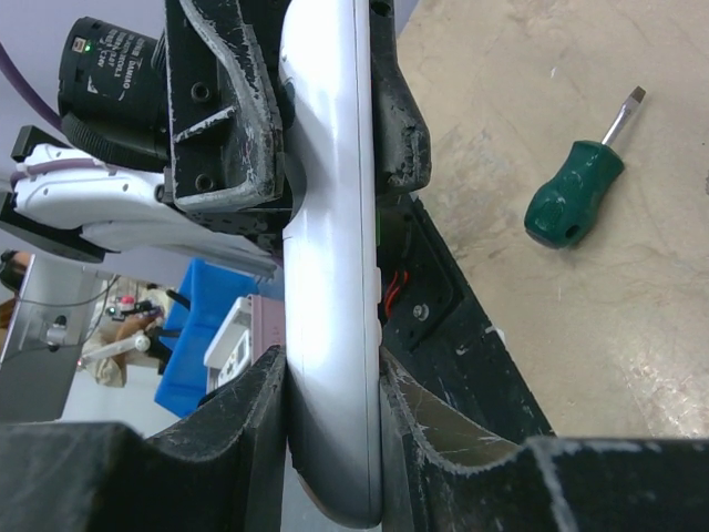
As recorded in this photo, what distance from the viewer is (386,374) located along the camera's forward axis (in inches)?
4.45

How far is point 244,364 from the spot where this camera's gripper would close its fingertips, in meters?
0.51

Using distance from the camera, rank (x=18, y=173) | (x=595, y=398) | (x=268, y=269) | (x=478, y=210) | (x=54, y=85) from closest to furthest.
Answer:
(x=595, y=398), (x=478, y=210), (x=18, y=173), (x=54, y=85), (x=268, y=269)

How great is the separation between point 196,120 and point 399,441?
125 mm

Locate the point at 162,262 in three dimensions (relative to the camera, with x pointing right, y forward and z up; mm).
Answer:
(-334, 823, 7)

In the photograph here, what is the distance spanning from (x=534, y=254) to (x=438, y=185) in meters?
0.14

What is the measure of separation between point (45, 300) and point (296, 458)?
1.15m

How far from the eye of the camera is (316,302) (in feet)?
0.37

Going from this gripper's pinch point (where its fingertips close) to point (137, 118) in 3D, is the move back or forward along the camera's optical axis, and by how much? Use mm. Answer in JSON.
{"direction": "forward", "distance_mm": 81}

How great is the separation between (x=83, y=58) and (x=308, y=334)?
19.2cm

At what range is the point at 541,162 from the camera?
0.33m

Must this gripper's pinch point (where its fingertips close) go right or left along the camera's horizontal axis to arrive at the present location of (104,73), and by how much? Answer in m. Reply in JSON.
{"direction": "left", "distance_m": 0.110}

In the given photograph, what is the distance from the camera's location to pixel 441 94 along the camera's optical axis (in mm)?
459

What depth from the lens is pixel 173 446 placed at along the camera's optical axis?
0.230 ft

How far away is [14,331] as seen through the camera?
1.02 m

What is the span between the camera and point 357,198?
0.369ft

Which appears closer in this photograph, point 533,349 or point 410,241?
point 533,349

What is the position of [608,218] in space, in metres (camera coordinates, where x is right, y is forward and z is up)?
(0.141, 0.270, 0.026)

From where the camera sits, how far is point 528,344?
0.29m

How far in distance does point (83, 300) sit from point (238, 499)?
3.928 feet

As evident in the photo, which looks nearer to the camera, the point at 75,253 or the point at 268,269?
the point at 75,253

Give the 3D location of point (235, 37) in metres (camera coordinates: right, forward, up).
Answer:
(-0.031, 0.126, 0.060)

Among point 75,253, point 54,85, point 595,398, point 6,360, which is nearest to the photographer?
point 595,398

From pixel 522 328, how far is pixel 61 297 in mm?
1076

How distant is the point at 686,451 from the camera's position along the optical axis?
3.4cm

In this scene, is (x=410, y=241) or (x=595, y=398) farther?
(x=410, y=241)

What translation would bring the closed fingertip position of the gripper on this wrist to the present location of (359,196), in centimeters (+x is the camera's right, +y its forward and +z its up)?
(0.8, -3.5, 4.4)
